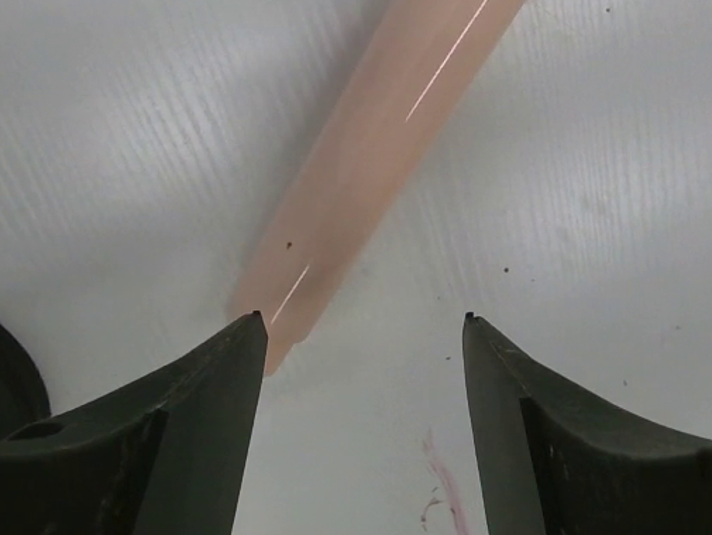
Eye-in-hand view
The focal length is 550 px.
What is the distance between the camera and point (702, 328)?
[a] 38 centimeters
[b] 24 centimeters
b
I need to know: is point (302, 33) over 9 centimeters from the camera?
[a] Yes
[b] No
a
Give me the depth of point (670, 326).
[a] 24 centimeters
[b] 12 centimeters
a
